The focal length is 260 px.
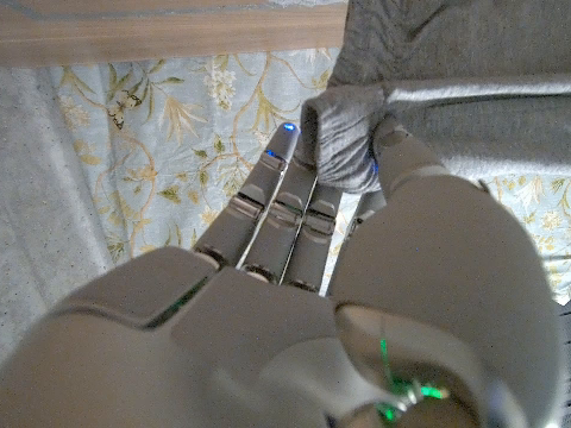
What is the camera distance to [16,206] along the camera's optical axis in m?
0.58

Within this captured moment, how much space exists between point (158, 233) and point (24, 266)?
24.6cm

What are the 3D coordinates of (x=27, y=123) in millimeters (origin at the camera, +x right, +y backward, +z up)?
(-539, -650, 177)

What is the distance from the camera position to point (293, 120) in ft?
2.26

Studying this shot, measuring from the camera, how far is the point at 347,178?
0.13m

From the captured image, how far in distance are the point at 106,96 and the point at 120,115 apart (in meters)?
0.04

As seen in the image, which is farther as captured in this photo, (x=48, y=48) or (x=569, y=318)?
(x=569, y=318)

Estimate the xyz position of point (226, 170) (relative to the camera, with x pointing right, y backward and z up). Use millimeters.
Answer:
(-147, -715, 103)

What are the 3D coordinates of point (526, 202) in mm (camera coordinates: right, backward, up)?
(801, -782, 36)

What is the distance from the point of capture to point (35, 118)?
0.67 m

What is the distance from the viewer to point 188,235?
76.0 centimetres

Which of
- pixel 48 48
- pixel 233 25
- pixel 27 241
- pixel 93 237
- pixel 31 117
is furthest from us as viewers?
pixel 93 237

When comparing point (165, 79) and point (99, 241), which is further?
point (99, 241)

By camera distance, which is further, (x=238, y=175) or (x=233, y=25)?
(x=238, y=175)

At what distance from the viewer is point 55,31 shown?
17.27 inches

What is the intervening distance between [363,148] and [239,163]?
61.8 cm

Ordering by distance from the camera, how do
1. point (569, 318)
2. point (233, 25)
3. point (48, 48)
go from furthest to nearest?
point (569, 318) → point (48, 48) → point (233, 25)

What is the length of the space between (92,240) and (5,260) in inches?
8.06

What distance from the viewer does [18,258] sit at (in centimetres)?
56.8

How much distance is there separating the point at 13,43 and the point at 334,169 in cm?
60.3

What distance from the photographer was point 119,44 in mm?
519

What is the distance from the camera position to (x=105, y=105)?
0.67m

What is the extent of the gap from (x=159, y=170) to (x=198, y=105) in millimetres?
178
